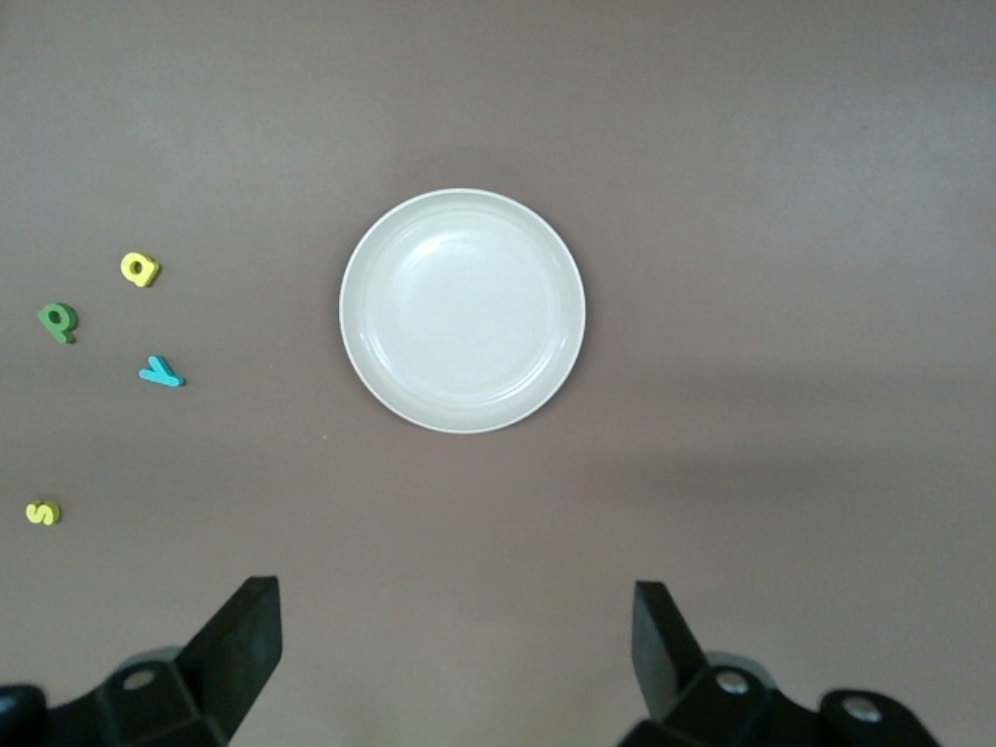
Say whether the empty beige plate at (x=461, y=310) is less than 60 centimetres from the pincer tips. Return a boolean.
true
